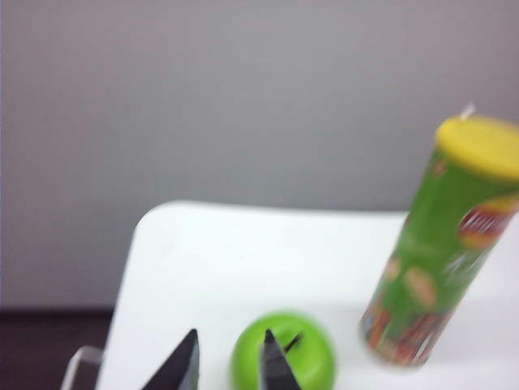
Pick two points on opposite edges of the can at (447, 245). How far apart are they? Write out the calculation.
True span ~ 21.7 cm
Opposite edges: (400, 365), (497, 121)
Apparent span = sqrt((497 - 400)**2 + (365 - 121)**2) = 263 px
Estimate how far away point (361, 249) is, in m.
0.45
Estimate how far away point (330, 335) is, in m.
0.35
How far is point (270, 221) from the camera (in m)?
0.48
